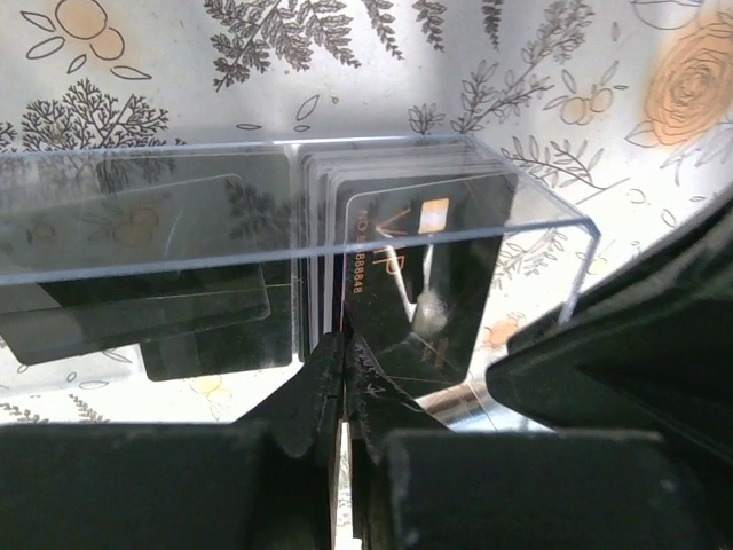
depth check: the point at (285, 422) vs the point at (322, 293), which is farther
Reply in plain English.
Given the point at (285, 422) and the point at (322, 293), the farther one from the lens is the point at (322, 293).
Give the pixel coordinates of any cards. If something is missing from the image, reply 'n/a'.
(412, 275)
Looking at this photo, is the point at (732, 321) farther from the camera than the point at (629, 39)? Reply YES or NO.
NO.
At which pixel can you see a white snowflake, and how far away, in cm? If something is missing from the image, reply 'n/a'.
n/a
